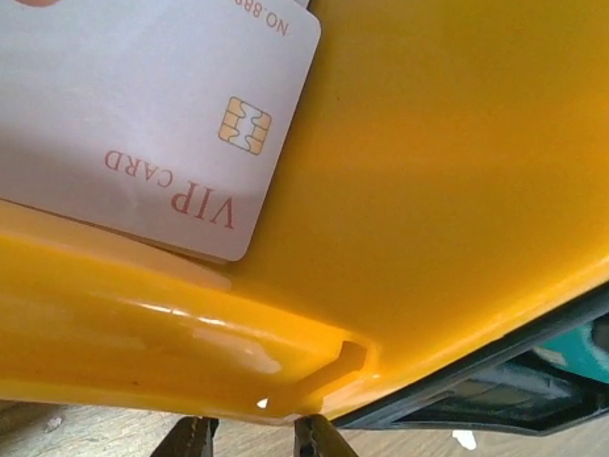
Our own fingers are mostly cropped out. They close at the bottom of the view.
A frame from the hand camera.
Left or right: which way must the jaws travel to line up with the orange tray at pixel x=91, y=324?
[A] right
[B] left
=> B
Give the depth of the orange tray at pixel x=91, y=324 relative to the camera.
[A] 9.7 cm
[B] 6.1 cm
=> B
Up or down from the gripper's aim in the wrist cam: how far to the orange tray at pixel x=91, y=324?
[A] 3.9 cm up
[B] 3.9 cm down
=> A
